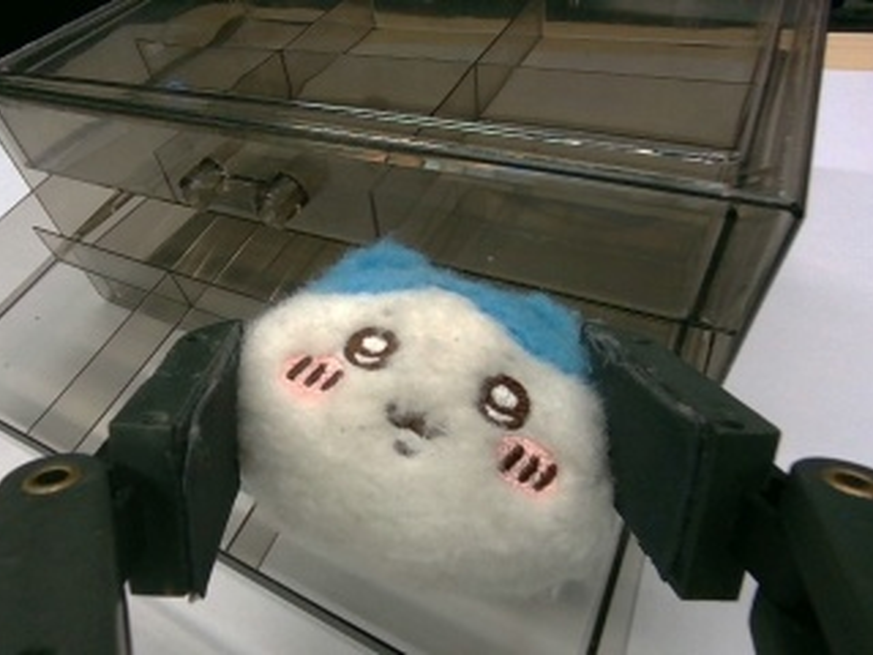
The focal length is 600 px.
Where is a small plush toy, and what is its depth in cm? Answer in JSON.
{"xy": [421, 421], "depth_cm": 7.1}
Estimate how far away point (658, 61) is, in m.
0.20
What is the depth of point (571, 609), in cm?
15.3
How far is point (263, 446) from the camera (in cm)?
7.6
